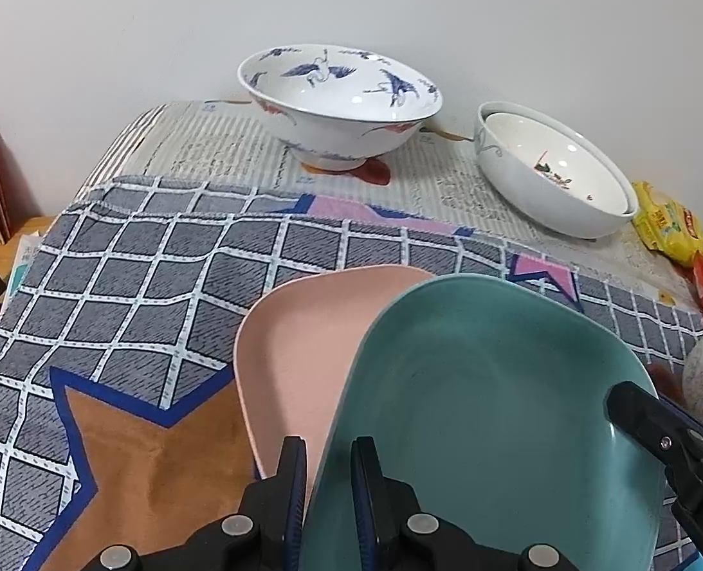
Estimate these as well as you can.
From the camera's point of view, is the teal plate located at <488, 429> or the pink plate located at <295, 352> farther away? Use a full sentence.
Checking the pink plate located at <295, 352> against the teal plate located at <488, 429>, the farther from the camera turns out to be the pink plate.
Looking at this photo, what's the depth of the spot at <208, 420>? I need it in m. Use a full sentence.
The range from the camera to the spot at <208, 420> is 0.184 meters.
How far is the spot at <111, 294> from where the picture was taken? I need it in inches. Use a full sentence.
The spot at <111, 294> is at a depth of 8.8 inches.
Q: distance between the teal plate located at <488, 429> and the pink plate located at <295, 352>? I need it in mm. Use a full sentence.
The real-world distance between the teal plate located at <488, 429> and the pink plate located at <295, 352> is approximately 119 millimeters.
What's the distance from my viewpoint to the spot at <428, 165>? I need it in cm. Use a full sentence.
Relative to the camera, the spot at <428, 165> sits at a depth of 39.6 centimeters.
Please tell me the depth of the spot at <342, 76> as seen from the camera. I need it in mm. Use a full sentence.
The spot at <342, 76> sits 389 millimeters from the camera.
